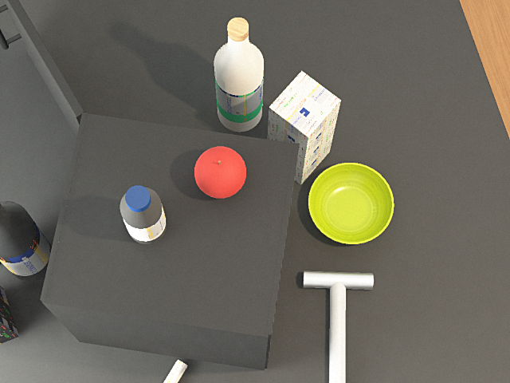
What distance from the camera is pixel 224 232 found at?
4.236 feet

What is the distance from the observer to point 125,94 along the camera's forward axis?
167.4 cm

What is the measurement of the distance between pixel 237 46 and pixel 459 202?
476 mm

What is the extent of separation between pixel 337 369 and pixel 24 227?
519mm

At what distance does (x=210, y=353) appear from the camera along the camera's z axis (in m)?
1.442

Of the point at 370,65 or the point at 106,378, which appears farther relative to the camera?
the point at 370,65

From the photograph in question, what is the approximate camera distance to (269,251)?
1.283m

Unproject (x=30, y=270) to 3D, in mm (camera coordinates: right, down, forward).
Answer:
(-346, 121, 1508)

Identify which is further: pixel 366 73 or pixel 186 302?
pixel 366 73

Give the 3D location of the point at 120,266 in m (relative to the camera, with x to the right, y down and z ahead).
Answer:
(-0.175, 0.098, 1.275)

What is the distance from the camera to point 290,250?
5.211ft

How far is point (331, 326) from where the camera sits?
153.0cm

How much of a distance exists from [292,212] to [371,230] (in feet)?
0.434

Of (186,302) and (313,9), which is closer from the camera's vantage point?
(186,302)

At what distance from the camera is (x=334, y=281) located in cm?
154.6

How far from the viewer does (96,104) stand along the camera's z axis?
1668 millimetres

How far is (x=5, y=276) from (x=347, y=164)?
58.0 centimetres
